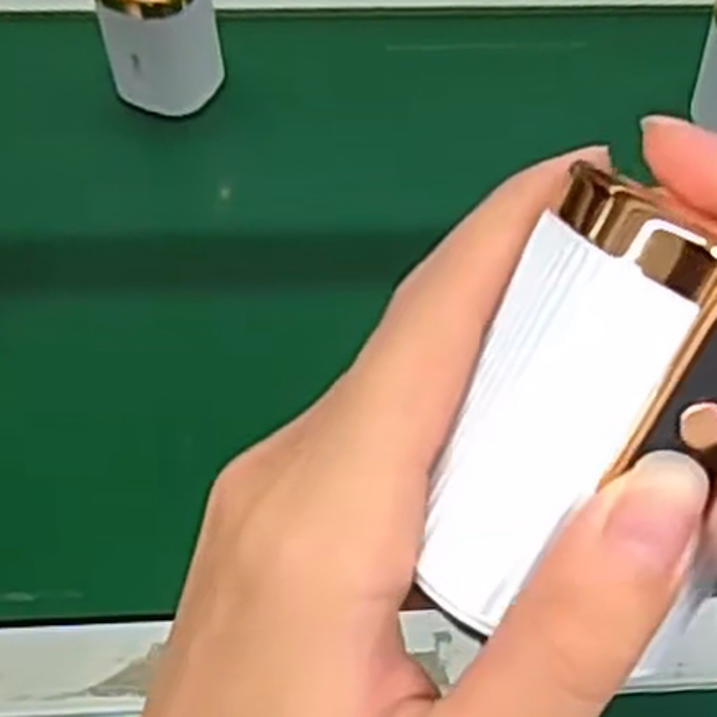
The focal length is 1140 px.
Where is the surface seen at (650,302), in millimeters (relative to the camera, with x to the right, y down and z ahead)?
(44, -8, 170)

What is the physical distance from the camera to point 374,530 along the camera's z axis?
18.2cm

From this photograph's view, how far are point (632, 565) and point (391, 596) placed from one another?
0.040 m

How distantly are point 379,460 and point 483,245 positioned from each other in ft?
0.139

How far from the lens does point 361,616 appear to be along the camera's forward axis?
18.0cm

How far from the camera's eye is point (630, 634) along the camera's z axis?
166 mm

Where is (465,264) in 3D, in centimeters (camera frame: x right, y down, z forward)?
(1.9, -1.5, 19.7)

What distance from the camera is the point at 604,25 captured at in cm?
73.4

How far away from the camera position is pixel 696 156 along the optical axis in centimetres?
19.4

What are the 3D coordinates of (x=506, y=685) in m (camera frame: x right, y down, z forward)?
(0.022, 0.050, 0.167)

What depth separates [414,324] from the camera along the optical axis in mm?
192

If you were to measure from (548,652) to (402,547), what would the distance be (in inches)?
1.27

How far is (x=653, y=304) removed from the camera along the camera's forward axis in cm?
17.0

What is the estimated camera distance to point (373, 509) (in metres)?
0.182

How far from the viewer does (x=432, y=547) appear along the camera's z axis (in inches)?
7.37
